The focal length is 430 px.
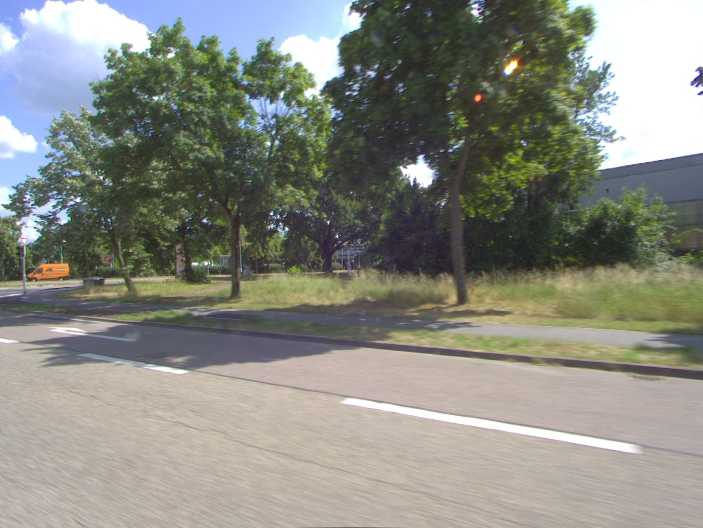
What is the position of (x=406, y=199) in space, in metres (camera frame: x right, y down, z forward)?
(3.71, -4.17, 29.48)

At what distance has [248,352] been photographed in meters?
8.50

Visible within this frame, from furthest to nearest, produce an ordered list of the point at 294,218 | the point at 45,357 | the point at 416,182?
the point at 294,218, the point at 416,182, the point at 45,357

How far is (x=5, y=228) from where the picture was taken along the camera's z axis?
60.0 meters

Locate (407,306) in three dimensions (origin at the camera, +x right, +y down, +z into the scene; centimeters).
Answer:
(195, 142, 1484)

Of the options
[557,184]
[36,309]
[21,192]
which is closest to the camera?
[36,309]

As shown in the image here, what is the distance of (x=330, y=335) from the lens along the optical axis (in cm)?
982

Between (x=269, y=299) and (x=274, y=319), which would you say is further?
(x=269, y=299)

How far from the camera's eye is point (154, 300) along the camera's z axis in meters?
20.8

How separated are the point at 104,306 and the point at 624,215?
92.0ft

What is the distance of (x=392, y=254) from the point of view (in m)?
32.0

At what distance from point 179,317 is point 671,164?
37128mm

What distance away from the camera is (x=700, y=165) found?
32095 millimetres

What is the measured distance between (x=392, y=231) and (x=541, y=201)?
9830 mm

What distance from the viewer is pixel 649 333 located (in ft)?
31.0

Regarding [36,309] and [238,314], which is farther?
[36,309]

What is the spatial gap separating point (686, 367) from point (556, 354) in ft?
5.83

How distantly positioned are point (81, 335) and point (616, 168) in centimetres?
3937

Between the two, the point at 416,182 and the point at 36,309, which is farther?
the point at 416,182

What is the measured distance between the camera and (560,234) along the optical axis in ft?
90.1

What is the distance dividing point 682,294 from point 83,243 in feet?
81.2

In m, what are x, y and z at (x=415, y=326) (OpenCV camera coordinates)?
(1.63, 1.53, 10.91)

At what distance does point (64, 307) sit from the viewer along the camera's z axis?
17904 mm
